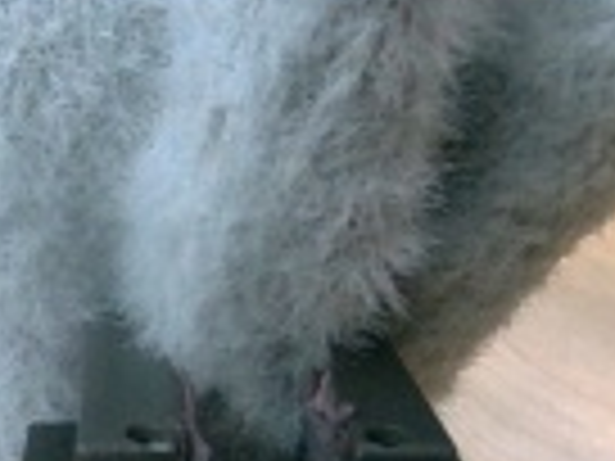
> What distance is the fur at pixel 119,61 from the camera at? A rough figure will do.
I'd say 10 cm.
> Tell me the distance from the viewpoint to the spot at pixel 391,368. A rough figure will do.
It's roughly 9 cm from the lens.
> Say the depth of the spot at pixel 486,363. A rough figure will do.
Approximately 28 cm.
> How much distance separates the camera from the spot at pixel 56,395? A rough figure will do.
Around 10 cm.
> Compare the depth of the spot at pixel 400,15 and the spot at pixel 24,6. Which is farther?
The spot at pixel 24,6 is further.
